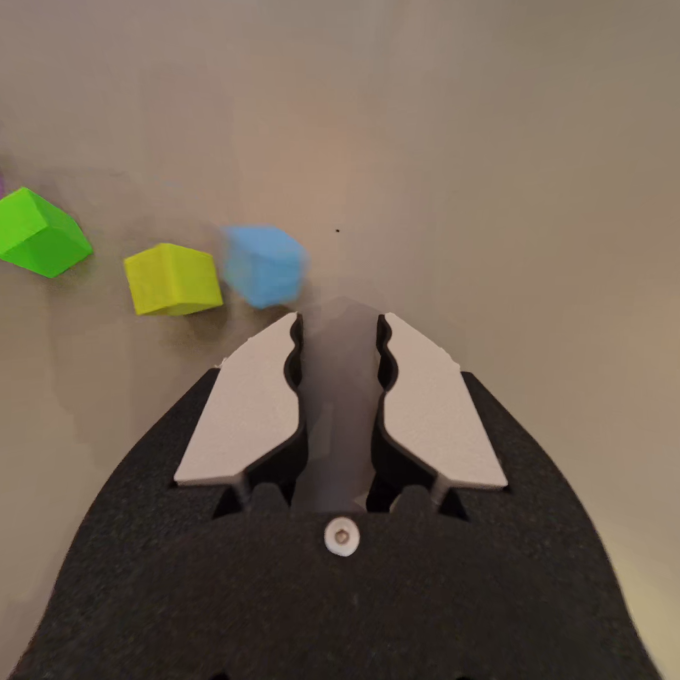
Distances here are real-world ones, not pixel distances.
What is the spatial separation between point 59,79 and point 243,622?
11.39 inches

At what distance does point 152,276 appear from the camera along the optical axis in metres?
0.12

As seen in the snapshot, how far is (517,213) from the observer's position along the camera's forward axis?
0.514 feet

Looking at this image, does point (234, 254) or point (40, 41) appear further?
point (40, 41)

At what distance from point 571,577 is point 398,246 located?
0.14 m

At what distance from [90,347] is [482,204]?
0.727ft

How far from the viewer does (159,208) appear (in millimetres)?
160

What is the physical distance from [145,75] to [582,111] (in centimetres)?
26.4

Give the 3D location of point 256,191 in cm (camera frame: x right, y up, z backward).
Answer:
(-4.7, 8.4, -16.1)

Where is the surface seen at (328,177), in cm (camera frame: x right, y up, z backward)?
(-0.6, 9.2, -16.2)

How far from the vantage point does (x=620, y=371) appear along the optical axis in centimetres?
14.0

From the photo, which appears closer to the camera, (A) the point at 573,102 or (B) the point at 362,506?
(B) the point at 362,506

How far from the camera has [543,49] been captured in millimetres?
176

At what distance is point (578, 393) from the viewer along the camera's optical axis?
139 millimetres

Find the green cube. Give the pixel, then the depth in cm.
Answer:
(40,235), 13.1 cm

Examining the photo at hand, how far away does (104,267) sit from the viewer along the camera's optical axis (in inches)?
6.04

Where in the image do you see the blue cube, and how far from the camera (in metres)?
(263,265), 0.123 metres

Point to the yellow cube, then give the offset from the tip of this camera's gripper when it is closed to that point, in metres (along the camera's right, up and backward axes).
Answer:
[173, 279], offset (-0.069, 0.014, 0.026)

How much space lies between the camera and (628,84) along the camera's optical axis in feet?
0.56

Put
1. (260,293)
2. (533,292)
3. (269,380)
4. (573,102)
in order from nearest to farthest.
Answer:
(269,380) → (260,293) → (533,292) → (573,102)
